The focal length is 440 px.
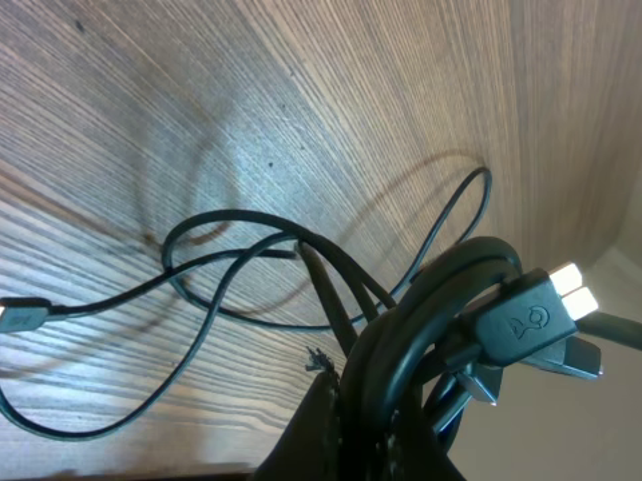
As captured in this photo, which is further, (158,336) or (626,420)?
(626,420)

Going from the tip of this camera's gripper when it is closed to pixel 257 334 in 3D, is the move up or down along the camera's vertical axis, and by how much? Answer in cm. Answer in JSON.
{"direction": "down", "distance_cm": 4.8}

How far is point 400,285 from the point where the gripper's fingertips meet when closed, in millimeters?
373

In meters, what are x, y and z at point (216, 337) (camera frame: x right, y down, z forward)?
(-0.083, 0.077, 0.355)

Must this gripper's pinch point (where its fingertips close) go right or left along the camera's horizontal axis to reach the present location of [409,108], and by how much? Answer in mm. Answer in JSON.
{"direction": "right", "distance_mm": 55}

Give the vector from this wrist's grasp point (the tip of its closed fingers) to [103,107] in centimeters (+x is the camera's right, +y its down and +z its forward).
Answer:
(-10.5, -9.4, 10.8)

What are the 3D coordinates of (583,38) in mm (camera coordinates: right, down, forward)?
(226, -175, 352)

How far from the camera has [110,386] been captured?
0.327 m

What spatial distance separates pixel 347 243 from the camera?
367mm

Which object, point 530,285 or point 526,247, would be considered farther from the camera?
point 526,247

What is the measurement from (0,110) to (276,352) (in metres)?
0.296

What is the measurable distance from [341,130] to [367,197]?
73 millimetres

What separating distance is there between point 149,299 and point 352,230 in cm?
15.9

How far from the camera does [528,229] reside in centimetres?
56.0

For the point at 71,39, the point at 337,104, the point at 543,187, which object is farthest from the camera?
the point at 543,187

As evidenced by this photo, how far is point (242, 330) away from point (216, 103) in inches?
7.95

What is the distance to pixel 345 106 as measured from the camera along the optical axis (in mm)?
272

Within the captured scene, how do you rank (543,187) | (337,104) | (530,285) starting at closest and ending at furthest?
(530,285)
(337,104)
(543,187)

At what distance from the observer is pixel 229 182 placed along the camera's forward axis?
26.5 centimetres

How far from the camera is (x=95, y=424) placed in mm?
348

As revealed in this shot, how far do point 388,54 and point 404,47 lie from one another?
12 millimetres

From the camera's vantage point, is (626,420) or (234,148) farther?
(626,420)

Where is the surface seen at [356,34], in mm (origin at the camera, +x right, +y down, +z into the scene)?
(20, -116, 242)

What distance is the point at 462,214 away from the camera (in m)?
0.439

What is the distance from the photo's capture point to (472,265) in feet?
0.311

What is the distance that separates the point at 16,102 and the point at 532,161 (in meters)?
0.435

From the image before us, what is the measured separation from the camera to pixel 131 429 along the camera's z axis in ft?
1.235
